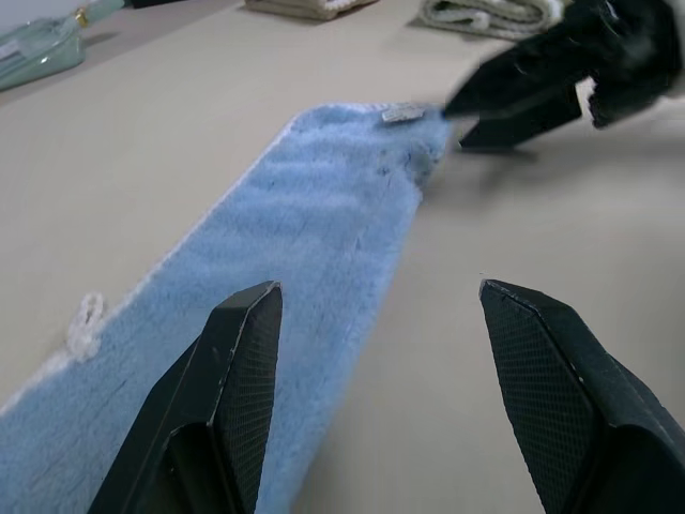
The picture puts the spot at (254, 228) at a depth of 223 millimetres.
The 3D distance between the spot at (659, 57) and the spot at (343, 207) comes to 169 millimetres.
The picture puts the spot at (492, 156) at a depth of 255 millimetres.
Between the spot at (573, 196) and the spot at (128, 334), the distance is 227 millimetres.
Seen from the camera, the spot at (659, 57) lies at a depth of 200 millimetres.
